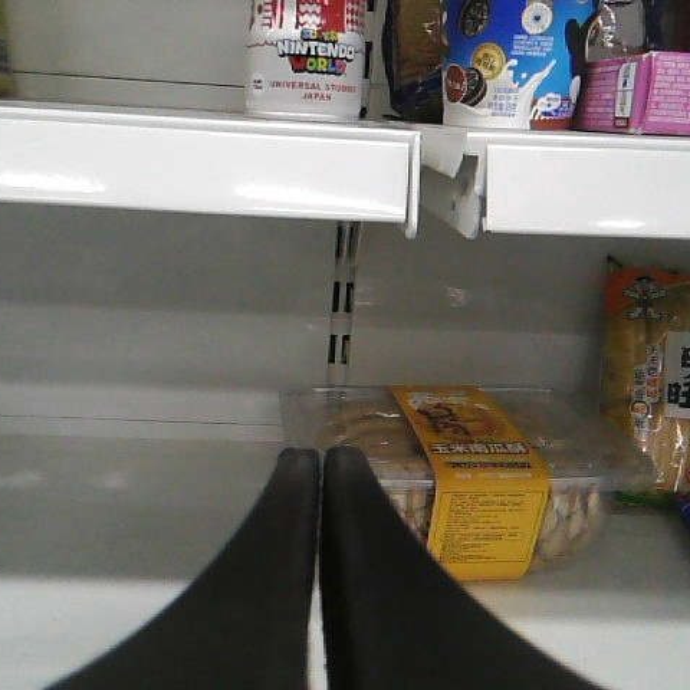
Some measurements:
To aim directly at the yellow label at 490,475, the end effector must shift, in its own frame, down.
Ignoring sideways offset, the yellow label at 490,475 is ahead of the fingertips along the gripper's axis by 27 cm.
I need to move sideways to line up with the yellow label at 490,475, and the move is 11 cm to the right.
